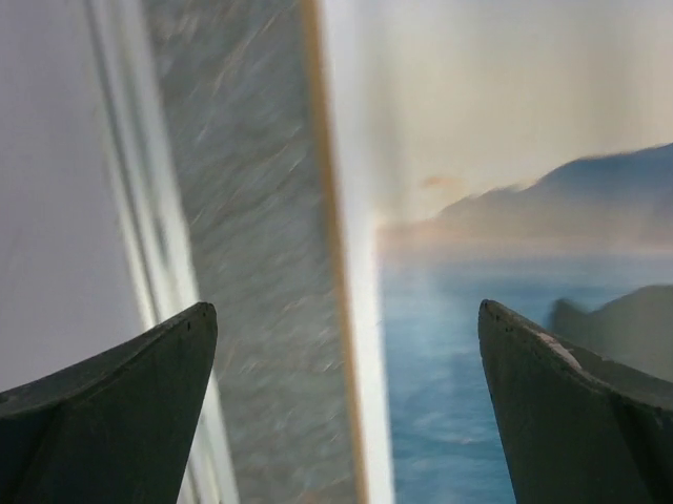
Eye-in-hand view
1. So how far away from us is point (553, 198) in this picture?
Somewhere near 22.1 centimetres.
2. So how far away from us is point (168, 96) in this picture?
Somewhere near 25.9 centimetres.
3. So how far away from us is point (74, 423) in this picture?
Somewhere near 7.3 centimetres.
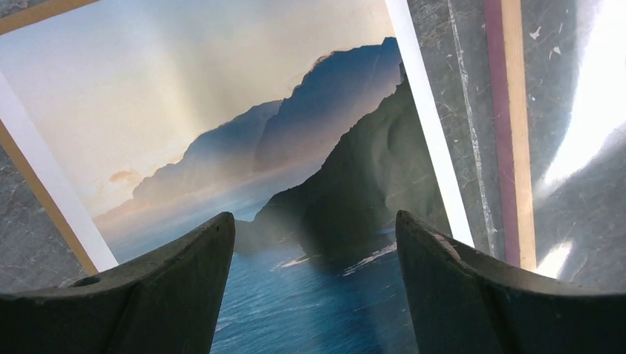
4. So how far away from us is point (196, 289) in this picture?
Somewhere near 10.2 centimetres.
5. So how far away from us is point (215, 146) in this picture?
Somewhere near 24.6 centimetres.
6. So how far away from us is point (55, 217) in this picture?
Somewhere near 24.4 centimetres.
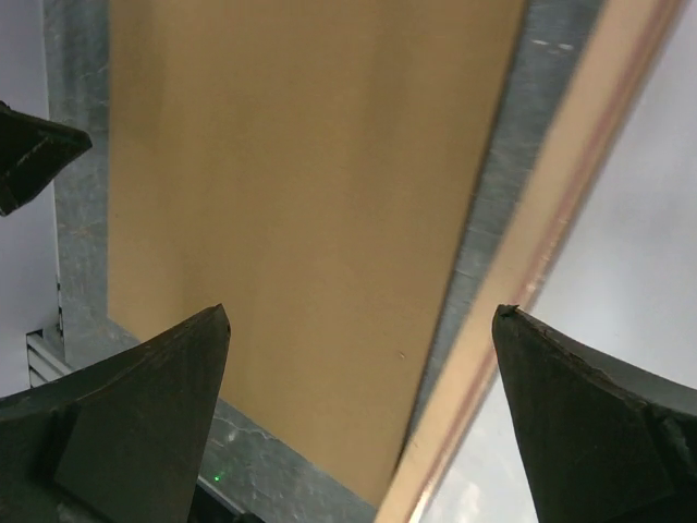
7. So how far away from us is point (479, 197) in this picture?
Somewhere near 22.0 centimetres.
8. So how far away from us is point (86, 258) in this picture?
Somewhere near 45.0 centimetres.
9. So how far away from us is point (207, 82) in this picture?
Somewhere near 30.9 centimetres.
